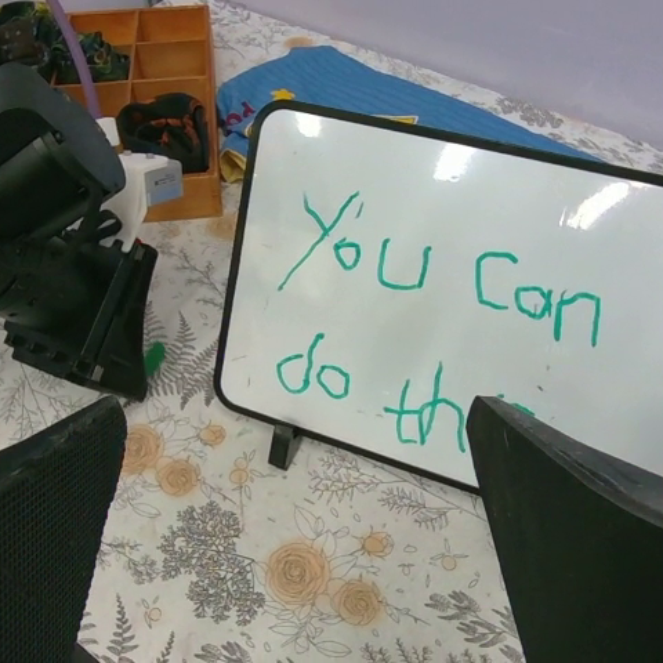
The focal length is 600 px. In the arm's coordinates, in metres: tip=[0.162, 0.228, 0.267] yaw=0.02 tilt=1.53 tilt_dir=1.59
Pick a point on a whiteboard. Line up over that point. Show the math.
Whiteboard: at (466, 268)
Spot straight below the gripper: (311, 635)
Error right in the image ≈ 0.092 m
Error up in the image ≈ 0.168 m
Image right, in the arm's axes = (cos(yaw), sin(yaw)) = (cos(0.02), sin(0.02)) = (1.000, 0.020)
Image up, in the arm's axes = (-sin(yaw), cos(yaw)) = (-0.020, 1.000)
Move = error right × image right + error up × image up = 0.092 × (1.000, 0.020) + 0.168 × (-0.020, 1.000) = (0.089, 0.170) m
Target = tip + move = (0.162, 0.228) + (0.089, 0.170) = (0.251, 0.398) m
Distance to move = √(0.089² + 0.170²) = 0.192 m
Already lined up (within 0.02 m)? 0.192 ≥ 0.02, so no
